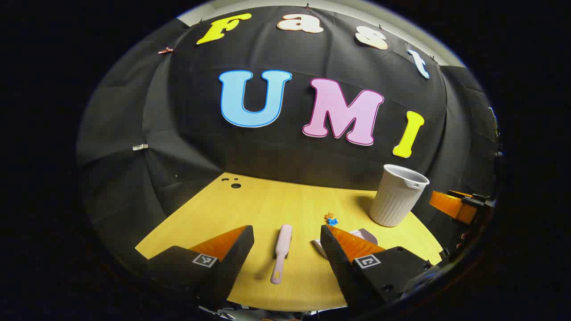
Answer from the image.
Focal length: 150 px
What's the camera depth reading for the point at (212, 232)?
37.4 centimetres
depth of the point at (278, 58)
47.2 centimetres
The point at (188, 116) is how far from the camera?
61.0 centimetres
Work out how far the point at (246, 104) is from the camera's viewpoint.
58.6 centimetres
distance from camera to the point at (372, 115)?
56.0 centimetres
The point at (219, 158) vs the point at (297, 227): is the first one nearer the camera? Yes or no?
no
